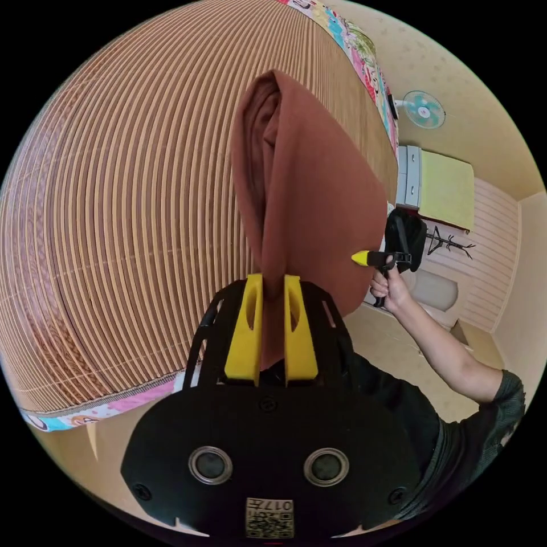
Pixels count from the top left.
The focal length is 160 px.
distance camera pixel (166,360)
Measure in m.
0.142 metres

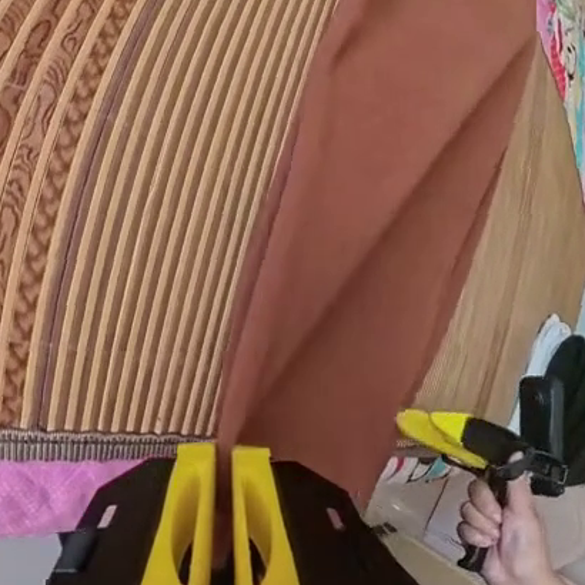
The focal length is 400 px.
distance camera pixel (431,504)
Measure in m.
2.486 metres

